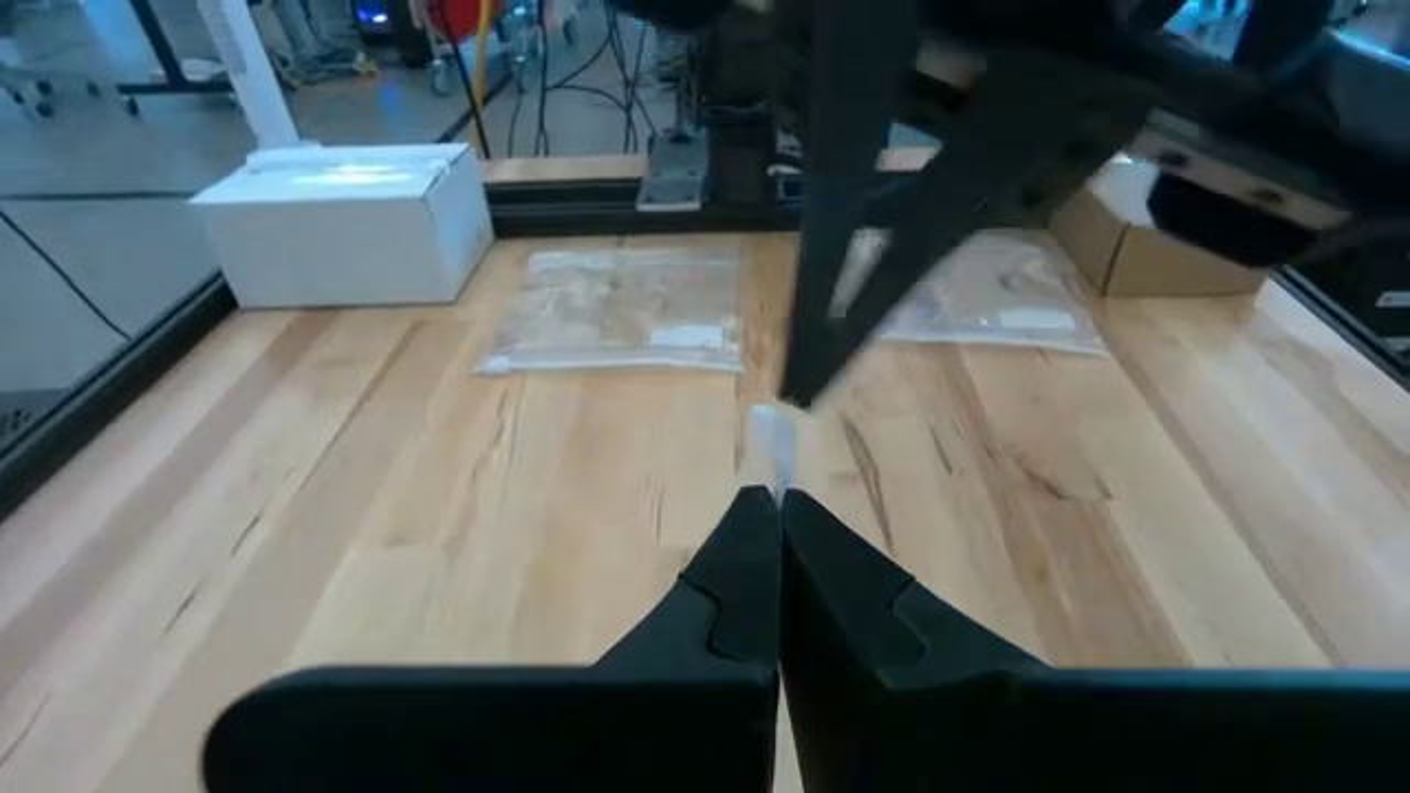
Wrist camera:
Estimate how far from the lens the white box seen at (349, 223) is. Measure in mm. 458 mm
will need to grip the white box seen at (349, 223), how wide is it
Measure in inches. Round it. 4 in
